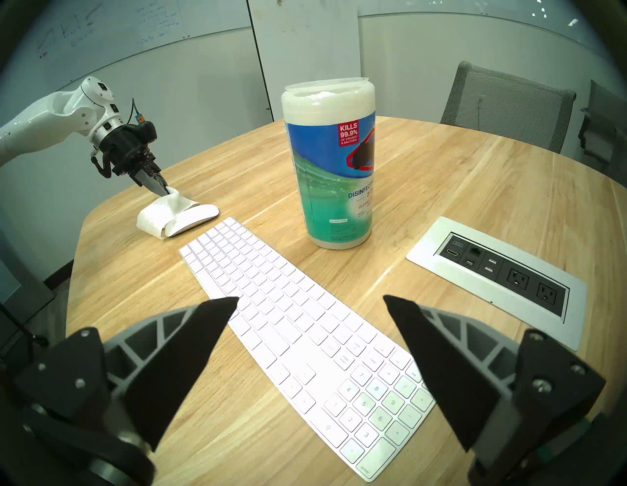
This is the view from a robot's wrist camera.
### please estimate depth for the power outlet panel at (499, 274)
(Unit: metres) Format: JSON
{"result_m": 0.284}

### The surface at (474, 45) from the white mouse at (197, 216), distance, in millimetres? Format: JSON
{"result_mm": 2488}

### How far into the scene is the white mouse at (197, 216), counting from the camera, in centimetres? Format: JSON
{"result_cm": 45.7}

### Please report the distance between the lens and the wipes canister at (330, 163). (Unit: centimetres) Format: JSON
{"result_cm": 26.4}

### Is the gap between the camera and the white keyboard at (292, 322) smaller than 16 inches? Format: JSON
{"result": true}

